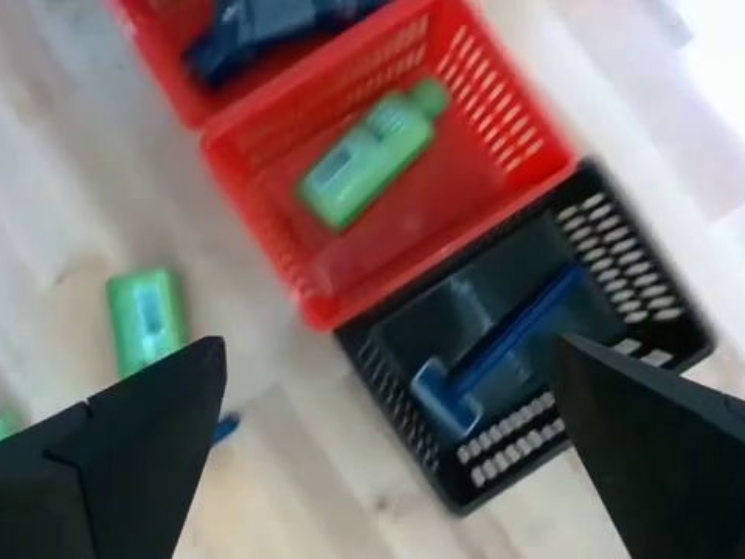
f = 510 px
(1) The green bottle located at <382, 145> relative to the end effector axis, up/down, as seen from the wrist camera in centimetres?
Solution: up: 2.7 cm
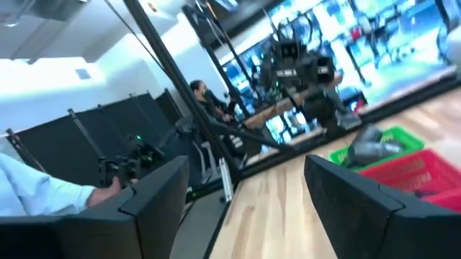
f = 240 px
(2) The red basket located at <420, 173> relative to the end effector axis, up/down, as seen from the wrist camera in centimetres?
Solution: down: 14.8 cm
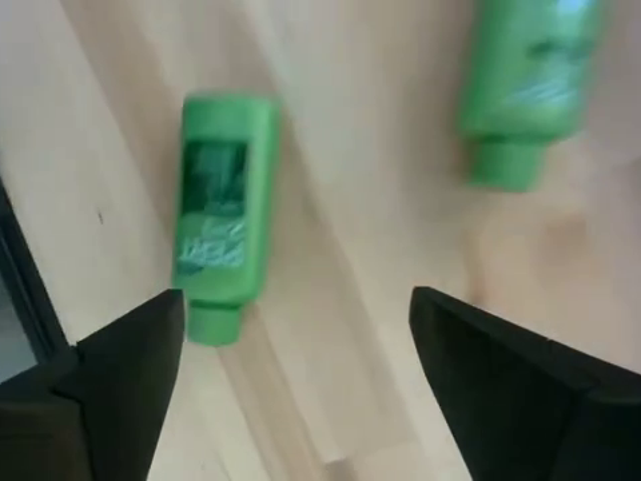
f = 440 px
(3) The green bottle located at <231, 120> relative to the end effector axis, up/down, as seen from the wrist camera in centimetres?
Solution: up: 4.0 cm
